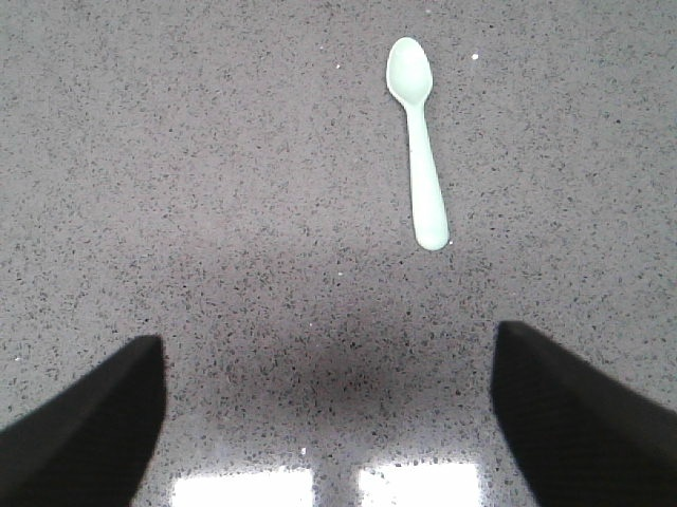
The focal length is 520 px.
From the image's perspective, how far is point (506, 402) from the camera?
0.115 m

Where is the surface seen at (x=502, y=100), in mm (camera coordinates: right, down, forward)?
(128, -96, 385)

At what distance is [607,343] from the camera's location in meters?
0.328

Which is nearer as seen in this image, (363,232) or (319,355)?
(319,355)

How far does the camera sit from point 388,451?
1.023ft

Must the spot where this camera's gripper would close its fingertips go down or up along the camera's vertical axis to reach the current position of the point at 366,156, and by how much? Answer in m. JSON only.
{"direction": "up", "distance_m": 0.083}

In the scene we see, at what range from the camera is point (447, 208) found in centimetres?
35.9

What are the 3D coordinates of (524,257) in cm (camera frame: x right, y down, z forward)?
(13.0, 1.7, 34.7)

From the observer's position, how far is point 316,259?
350 millimetres

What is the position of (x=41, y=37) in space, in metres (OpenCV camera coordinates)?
(-0.225, -0.153, 0.412)

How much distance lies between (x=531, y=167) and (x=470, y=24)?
0.126m

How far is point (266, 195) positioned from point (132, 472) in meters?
0.272

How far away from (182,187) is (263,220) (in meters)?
0.064

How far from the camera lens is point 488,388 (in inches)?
12.87

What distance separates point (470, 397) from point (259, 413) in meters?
0.129

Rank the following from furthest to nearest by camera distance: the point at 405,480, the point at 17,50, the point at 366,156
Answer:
the point at 17,50 → the point at 366,156 → the point at 405,480

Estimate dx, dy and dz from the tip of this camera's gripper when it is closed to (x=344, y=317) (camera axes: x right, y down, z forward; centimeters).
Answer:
(1.0, 2.6, 21.7)

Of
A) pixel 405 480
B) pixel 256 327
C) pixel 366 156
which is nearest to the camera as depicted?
pixel 405 480

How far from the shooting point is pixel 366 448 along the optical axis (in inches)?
12.30

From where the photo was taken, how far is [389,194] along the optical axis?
1.192 ft

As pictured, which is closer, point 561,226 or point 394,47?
point 561,226

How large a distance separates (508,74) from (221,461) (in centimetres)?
33.2

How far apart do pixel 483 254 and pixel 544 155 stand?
8.7 cm

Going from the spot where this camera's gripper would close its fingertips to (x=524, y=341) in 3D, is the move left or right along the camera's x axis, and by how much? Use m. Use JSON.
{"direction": "right", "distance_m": 0.040}

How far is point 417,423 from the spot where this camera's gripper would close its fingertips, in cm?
22.0

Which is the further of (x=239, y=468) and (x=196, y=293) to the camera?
(x=196, y=293)

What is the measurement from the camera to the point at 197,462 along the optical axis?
31.2 cm
